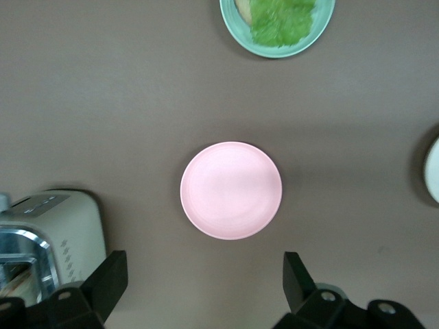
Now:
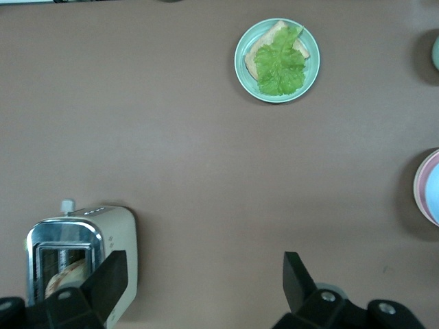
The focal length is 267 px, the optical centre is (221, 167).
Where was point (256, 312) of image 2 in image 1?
[243, 298]
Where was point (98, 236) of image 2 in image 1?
[44, 244]
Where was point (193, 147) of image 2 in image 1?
[167, 116]
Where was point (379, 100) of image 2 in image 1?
[402, 56]
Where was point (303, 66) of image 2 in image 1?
[312, 7]
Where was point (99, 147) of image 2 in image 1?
[40, 116]
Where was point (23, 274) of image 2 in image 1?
out of view
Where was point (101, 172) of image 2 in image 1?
[48, 148]
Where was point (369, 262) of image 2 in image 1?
[366, 244]
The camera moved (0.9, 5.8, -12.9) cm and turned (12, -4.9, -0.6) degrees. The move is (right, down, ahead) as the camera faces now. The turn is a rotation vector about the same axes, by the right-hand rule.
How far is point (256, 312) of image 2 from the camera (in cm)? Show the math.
Match in image 1: (243, 298)
Lens distortion: small
Corrected for the turn = (243, 298) rotated by (-12, 4.9, 0.6) degrees = (269, 379)
Parallax in y = 379 − 312 = 67 px
Pixels from centre = 379 − 167 = 212 px
Depth = (focal length × move down − pixels from centre × move ahead) / parallax = (267 × 5.8 − 212 × (-12.9)) / 67 = (1548.6 − (-2734.8)) / 67 = 4283.4 / 67 = 63.9 cm
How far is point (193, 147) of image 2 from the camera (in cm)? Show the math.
Match in image 1: (167, 116)
Lens distortion: small
Corrected for the turn = (167, 116) rotated by (-12, 4.9, 0.6) degrees = (191, 172)
Parallax in y = 172 − 147 = 25 px
Pixels from centre = 172 − 167 = 5 px
Depth = (focal length × move down − pixels from centre × move ahead) / parallax = (267 × 5.8 − 5 × (-12.9)) / 25 = (1548.6 − (-64.5)) / 25 = 1613.1 / 25 = 64.5 cm
